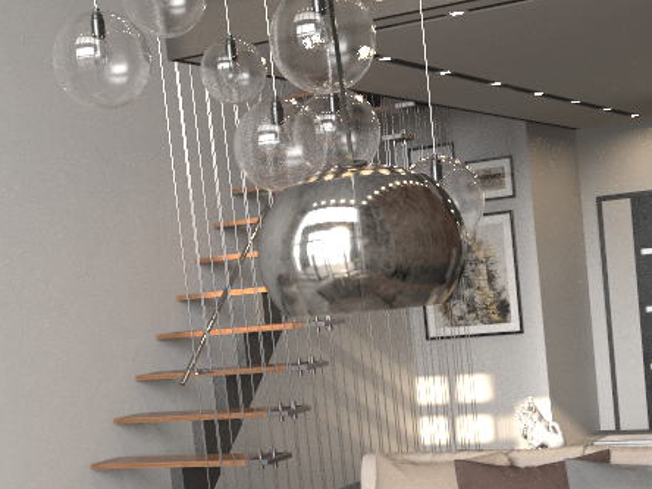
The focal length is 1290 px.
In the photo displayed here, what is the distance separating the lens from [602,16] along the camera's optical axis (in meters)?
6.11

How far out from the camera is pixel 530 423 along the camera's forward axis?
526 centimetres

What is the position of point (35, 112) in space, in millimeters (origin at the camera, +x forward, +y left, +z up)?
(7160, 1552, 695)

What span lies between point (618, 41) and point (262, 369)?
261cm

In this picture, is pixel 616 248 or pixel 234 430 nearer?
pixel 234 430

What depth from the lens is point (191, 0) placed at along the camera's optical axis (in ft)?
11.3

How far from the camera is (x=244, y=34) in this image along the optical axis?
19.7 feet

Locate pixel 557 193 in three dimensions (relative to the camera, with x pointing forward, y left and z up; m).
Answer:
(10.73, -1.93, 0.42)

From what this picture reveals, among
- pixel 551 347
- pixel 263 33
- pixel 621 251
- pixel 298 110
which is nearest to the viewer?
pixel 298 110

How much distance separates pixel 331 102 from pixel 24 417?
153 inches

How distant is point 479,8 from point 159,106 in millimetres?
2955

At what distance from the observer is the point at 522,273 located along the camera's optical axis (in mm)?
10261

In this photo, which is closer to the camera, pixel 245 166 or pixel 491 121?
pixel 245 166

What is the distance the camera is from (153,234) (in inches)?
312

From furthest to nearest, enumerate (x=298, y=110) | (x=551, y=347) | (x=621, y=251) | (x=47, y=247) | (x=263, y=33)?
(x=621, y=251), (x=551, y=347), (x=47, y=247), (x=263, y=33), (x=298, y=110)

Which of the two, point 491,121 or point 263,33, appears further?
point 491,121

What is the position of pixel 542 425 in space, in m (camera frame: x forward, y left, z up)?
(5.24, -0.90, -0.75)

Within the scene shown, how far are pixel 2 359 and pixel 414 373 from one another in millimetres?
4726

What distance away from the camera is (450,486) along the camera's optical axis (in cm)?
480

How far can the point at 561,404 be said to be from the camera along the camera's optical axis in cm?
1038

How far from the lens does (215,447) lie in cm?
714

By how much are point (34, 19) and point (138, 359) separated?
197 cm

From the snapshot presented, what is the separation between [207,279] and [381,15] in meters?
3.10
